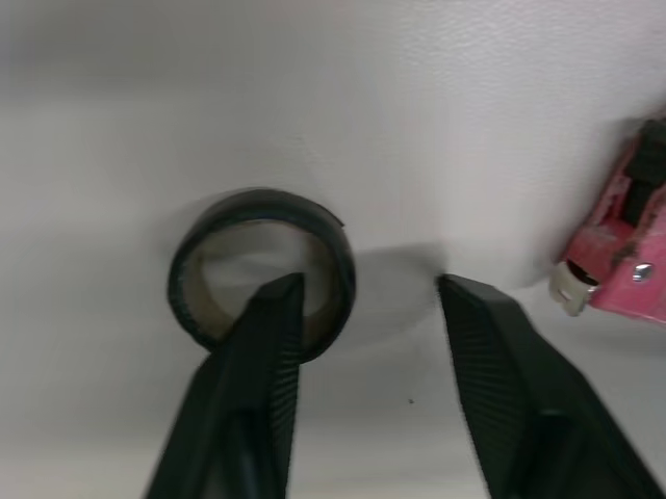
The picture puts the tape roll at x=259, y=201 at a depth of eight centimetres.
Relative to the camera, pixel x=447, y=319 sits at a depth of nine centimetres.
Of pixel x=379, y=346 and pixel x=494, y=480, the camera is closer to pixel x=494, y=480.
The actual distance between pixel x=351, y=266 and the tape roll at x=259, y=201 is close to two centimetres.
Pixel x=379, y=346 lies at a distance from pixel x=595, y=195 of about six centimetres.
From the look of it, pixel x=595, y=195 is nine centimetres from the camera.
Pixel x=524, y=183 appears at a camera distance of nine centimetres.
